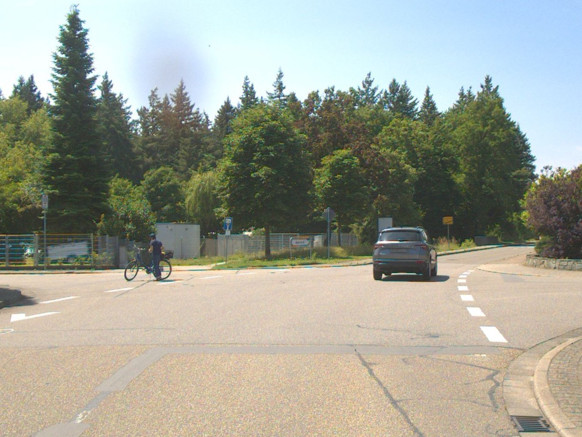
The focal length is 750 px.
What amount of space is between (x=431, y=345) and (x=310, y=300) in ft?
21.3

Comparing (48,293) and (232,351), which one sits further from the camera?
(48,293)

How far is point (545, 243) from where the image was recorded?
38.0 metres

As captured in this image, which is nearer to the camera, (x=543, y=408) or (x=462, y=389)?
(x=543, y=408)

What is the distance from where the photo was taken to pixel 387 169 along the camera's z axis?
5799 cm

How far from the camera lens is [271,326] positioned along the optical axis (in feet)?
39.0

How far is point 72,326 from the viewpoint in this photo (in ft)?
41.4

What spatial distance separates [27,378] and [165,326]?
417 centimetres

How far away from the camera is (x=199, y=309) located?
1461 centimetres

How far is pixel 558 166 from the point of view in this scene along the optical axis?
134ft

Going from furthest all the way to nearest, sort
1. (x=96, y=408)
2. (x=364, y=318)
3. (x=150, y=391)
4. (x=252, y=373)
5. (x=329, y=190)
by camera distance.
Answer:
1. (x=329, y=190)
2. (x=364, y=318)
3. (x=252, y=373)
4. (x=150, y=391)
5. (x=96, y=408)

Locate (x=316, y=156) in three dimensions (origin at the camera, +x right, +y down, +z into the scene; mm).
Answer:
(1994, -4516, 57518)

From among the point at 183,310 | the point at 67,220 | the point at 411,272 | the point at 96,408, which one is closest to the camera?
the point at 96,408

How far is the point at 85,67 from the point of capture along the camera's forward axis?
138 feet

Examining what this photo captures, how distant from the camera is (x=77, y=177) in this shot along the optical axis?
40.4 m

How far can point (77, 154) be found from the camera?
4155cm

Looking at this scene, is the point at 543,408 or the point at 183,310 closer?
the point at 543,408

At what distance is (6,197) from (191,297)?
1000 inches

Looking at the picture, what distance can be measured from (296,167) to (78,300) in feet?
96.0

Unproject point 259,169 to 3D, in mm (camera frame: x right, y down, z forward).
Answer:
(-1965, -2861, 46129)

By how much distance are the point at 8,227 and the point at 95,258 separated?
8205 millimetres

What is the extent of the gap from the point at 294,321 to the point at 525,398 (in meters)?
5.86

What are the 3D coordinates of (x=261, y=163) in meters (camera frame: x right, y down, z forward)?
(-1.79, -3.20, 45.57)
